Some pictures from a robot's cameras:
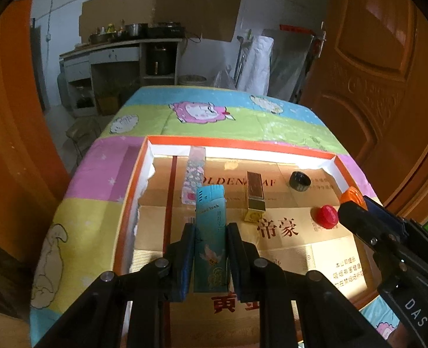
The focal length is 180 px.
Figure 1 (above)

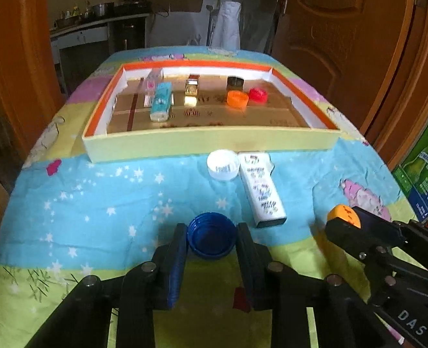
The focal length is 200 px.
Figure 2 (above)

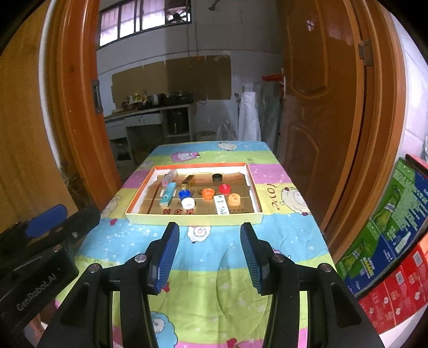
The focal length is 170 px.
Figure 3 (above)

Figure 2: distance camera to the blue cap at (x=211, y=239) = 12 centimetres.
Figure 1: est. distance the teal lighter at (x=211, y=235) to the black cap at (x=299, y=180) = 16 centimetres.
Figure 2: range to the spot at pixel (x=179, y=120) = 23 centimetres.
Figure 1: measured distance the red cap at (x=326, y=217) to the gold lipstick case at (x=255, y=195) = 10 centimetres.
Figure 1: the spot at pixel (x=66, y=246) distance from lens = 12 centimetres.
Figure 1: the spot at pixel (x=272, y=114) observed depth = 41 centimetres.
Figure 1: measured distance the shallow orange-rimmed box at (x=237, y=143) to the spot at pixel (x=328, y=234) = 17 centimetres.
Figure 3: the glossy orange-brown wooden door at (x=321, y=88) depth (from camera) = 55 centimetres.
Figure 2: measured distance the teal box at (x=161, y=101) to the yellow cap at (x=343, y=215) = 24 centimetres.
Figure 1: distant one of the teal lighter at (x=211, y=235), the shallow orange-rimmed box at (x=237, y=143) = The shallow orange-rimmed box.
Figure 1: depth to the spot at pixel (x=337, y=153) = 34 centimetres.
